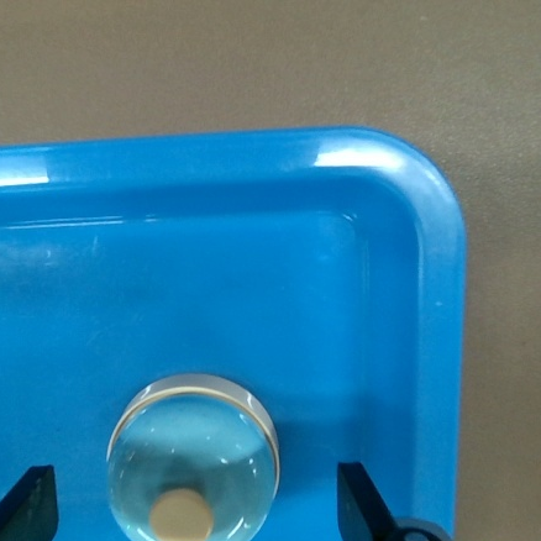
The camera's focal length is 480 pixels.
<question>does the gripper's pointing line pass within 43 mm of the tray seen at x=17, y=287</question>
<answer>No.</answer>
<question>Along the viewing direction, how far away is the tray seen at x=17, y=287, in mm?</question>
<answer>About 178 mm.</answer>
